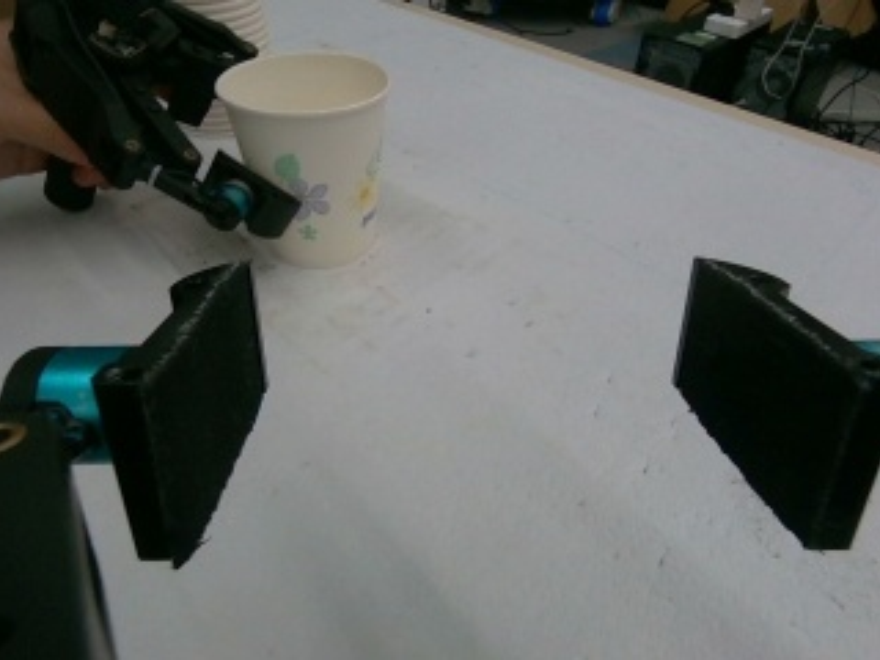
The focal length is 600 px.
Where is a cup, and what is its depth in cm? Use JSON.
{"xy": [312, 130], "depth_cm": 23.7}
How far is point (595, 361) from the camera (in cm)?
24.5
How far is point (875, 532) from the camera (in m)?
0.191
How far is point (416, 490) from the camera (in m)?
0.199
